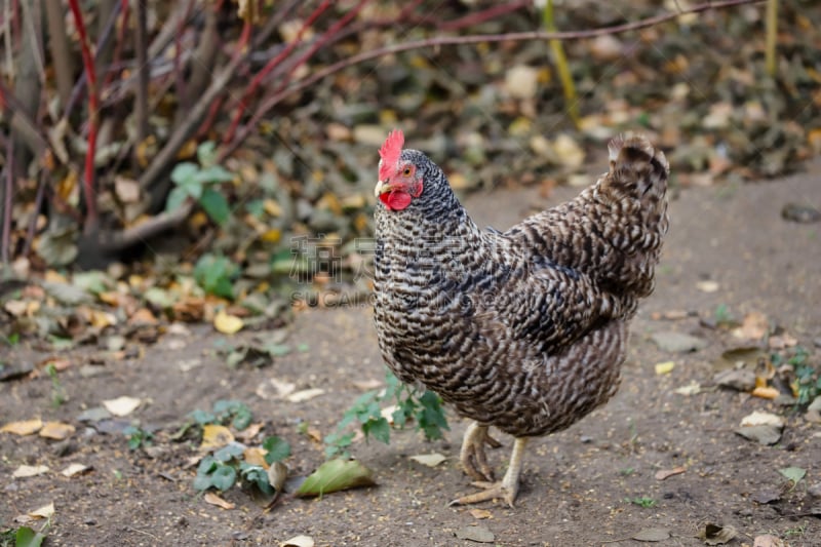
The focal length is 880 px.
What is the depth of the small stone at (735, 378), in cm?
401.4
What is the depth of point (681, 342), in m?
4.465
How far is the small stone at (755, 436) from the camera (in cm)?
365.2
